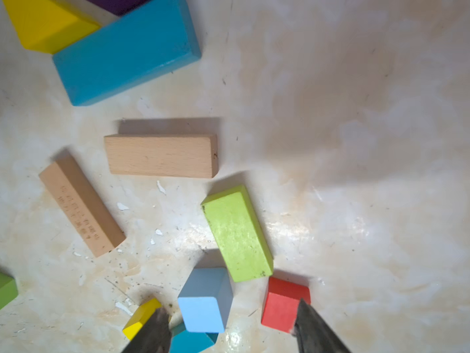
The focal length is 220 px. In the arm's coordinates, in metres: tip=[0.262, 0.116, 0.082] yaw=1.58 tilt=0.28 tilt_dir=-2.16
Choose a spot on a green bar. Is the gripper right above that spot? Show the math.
Green bar: at (228, 209)
Going straight down, the gripper lands at: (256, 246)
Gap right in the picture ~ -0.019 m
Gap up in the picture ~ 0.024 m
Picture right, in the arm's axes = (cos(yaw), sin(yaw)) = (cos(1.58), sin(1.58)) = (-0.009, 1.000)
Picture up, in the arm's axes = (-sin(yaw), cos(yaw)) = (-1.000, -0.009)
Move = gap right * picture right + gap up * picture up = -0.019 * (-0.009, 1.000) + 0.024 * (-1.000, -0.009) = (-0.024, -0.019) m
Goal = tip + move = (0.262, 0.116) + (-0.024, -0.019) = (0.238, 0.097) m
Length of the move = sqrt((-0.024)**2 + (-0.019)**2) = 0.031 m
Lined up (within 0.02 m)? 0.031 >= 0.02, so no
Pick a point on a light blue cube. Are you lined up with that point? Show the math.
Light blue cube: at (206, 295)
Going straight down, the gripper lands at: (256, 246)
Gap right in the picture ~ -0.032 m
Gap up in the picture ~ -0.033 m
Picture right, in the arm's axes = (cos(yaw), sin(yaw)) = (cos(1.58), sin(1.58)) = (-0.009, 1.000)
Picture up, in the arm's axes = (-sin(yaw), cos(yaw)) = (-1.000, -0.009)
Move = gap right * picture right + gap up * picture up = -0.032 * (-0.009, 1.000) + (-0.033) * (-1.000, -0.009) = (0.033, -0.032) m
Goal = tip + move = (0.262, 0.116) + (0.033, -0.032) = (0.295, 0.084) m
Length of the move = sqrt(0.033**2 + (-0.032)**2) = 0.046 m
Lined up (within 0.02 m)? 0.046 >= 0.02, so no
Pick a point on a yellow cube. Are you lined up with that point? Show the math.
Yellow cube: at (139, 314)
Going straight down, the gripper lands at: (256, 246)
Gap right in the picture ~ -0.101 m
Gap up in the picture ~ -0.077 m
Picture right, in the arm's axes = (cos(yaw), sin(yaw)) = (cos(1.58), sin(1.58)) = (-0.009, 1.000)
Picture up, in the arm's axes = (-sin(yaw), cos(yaw)) = (-1.000, -0.009)
Move = gap right * picture right + gap up * picture up = -0.101 * (-0.009, 1.000) + (-0.077) * (-1.000, -0.009) = (0.078, -0.100) m
Goal = tip + move = (0.262, 0.116) + (0.078, -0.100) = (0.340, 0.016) m
Length of the move = sqrt(0.078**2 + (-0.100)**2) = 0.127 m
Lined up (within 0.02 m)? 0.127 >= 0.02, so no
